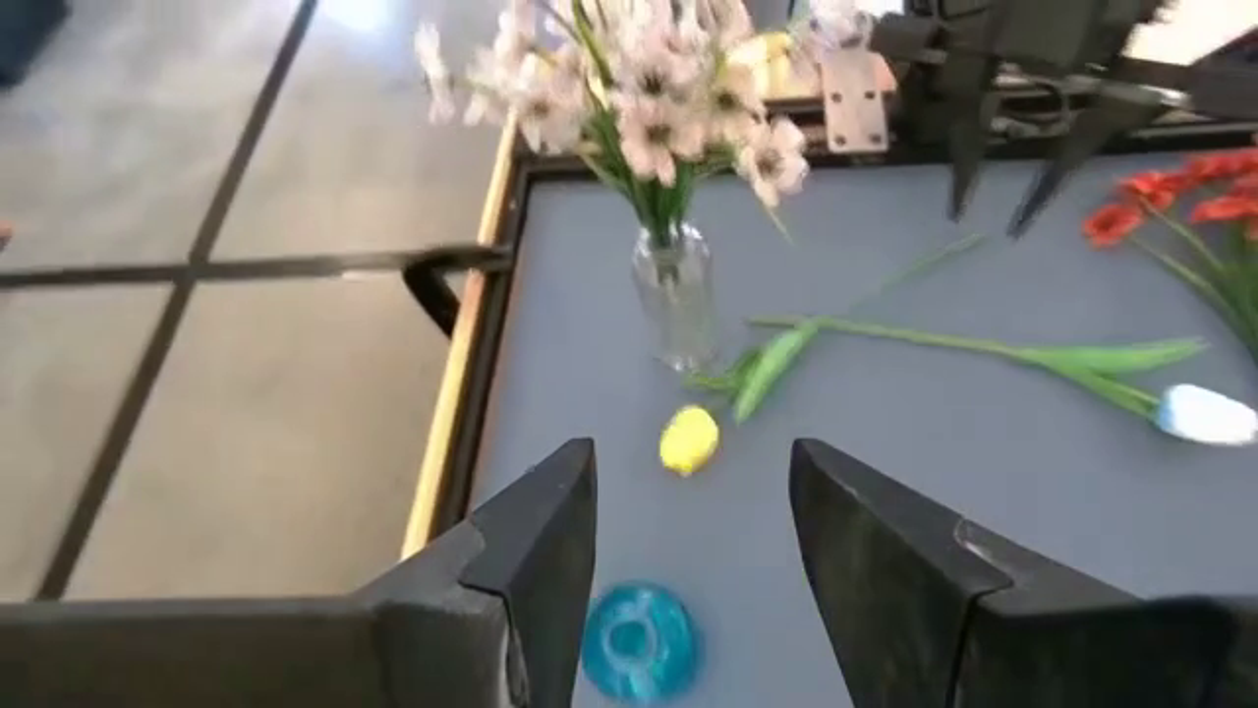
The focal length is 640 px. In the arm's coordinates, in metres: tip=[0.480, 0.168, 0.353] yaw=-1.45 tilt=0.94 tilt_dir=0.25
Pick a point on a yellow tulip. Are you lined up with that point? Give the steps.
Yellow tulip: pixel (692, 433)
Going straight down, the gripper lands at: (753, 691)
Gap right in the image ≈ -0.026 m
Gap up in the image ≈ 0.161 m
Image right, in the arm's axes = (cos(yaw), sin(yaw)) = (cos(-1.45), sin(-1.45)) = (0.121, -0.993)
Image up, in the arm's axes = (-sin(yaw), cos(yaw)) = (0.993, 0.121)
Move = gap right · image right + gap up · image up = -0.026 · (0.121, -0.993) + 0.161 · (0.993, 0.121) = (0.157, 0.045) m
Goal = tip + move = (0.480, 0.168) + (0.157, 0.045) = (0.637, 0.213) m
Distance to move = √(0.157² + 0.045²) = 0.163 m
Lined up (within 0.02 m)? 0.163 ≥ 0.02, so no
